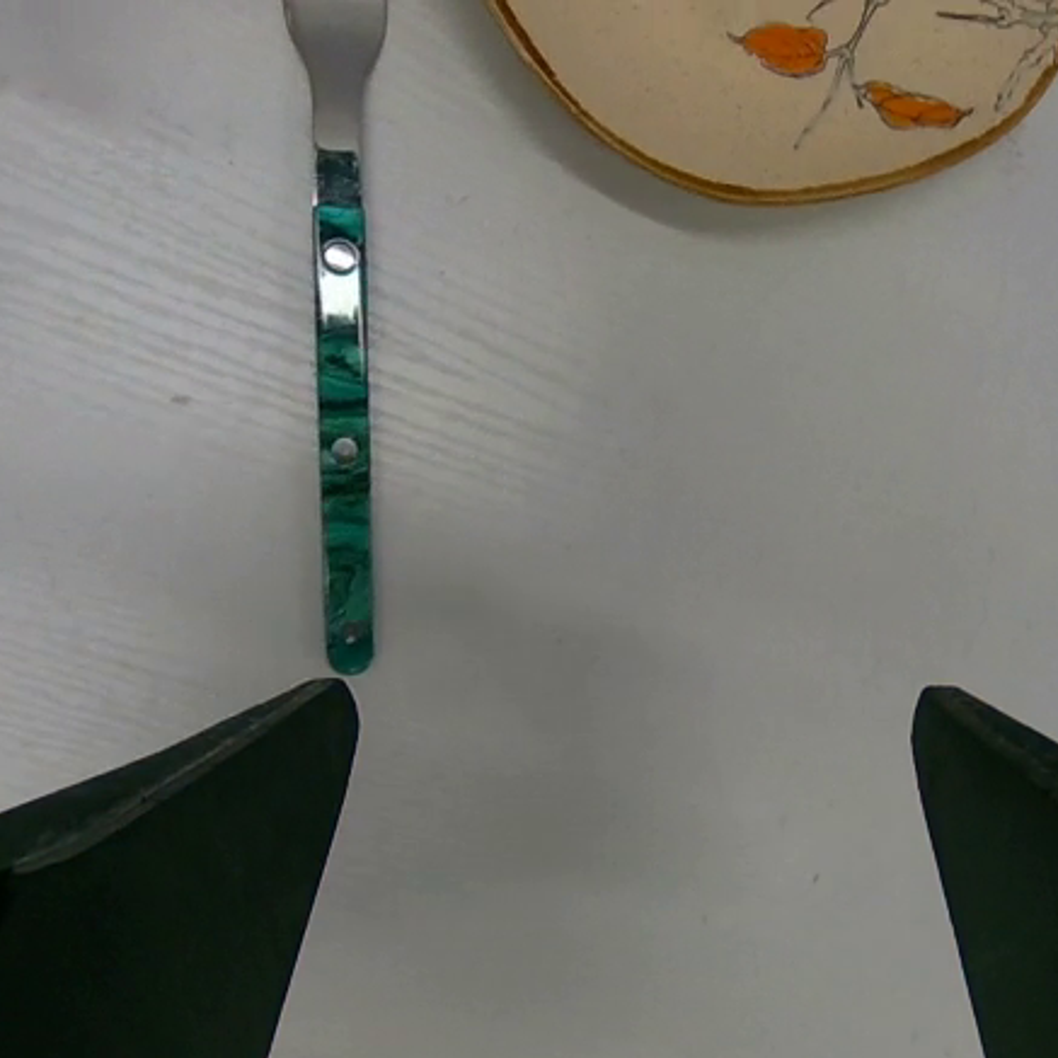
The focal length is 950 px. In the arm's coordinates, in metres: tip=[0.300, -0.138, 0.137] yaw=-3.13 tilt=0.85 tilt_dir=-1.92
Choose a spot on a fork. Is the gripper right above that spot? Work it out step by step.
Fork: pixel (335, 66)
Going straight down, the gripper lands at: (486, 614)
Offset right in the image ≈ -0.036 m
Offset up in the image ≈ 0.136 m
Image right, in the arm's axes = (cos(yaw), sin(yaw)) = (cos(-3.13), sin(-3.13)) = (-1.000, -0.012)
Image up, in the arm's axes = (-sin(yaw), cos(yaw)) = (0.012, -1.000)
Move = offset right × image right + offset up × image up = -0.036 × (-1.000, -0.012) + 0.136 × (0.012, -1.000) = (0.038, -0.136) m
Goal = tip + move = (0.300, -0.138) + (0.038, -0.136) = (0.338, -0.274) m
Distance to move = √(0.038² + (-0.136)²) = 0.141 m
Lined up (within 0.02 m)? 0.141 ≥ 0.02, so no
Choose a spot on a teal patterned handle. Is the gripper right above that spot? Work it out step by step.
Teal patterned handle: pixel (342, 216)
Going straight down, the gripper lands at: (486, 614)
Offset right in the image ≈ -0.036 m
Offset up in the image ≈ 0.099 m
Image right, in the arm's axes = (cos(yaw), sin(yaw)) = (cos(-3.13), sin(-3.13)) = (-1.000, -0.012)
Image up, in the arm's axes = (-sin(yaw), cos(yaw)) = (0.012, -1.000)
Move = offset right × image right + offset up × image up = -0.036 × (-1.000, -0.012) + 0.099 × (0.012, -1.000) = (0.037, -0.099) m
Goal = tip + move = (0.300, -0.138) + (0.037, -0.099) = (0.337, -0.237) m
Distance to move = √(0.037² + (-0.099)²) = 0.106 m
Lined up (within 0.02 m)? 0.106 ≥ 0.02, so no
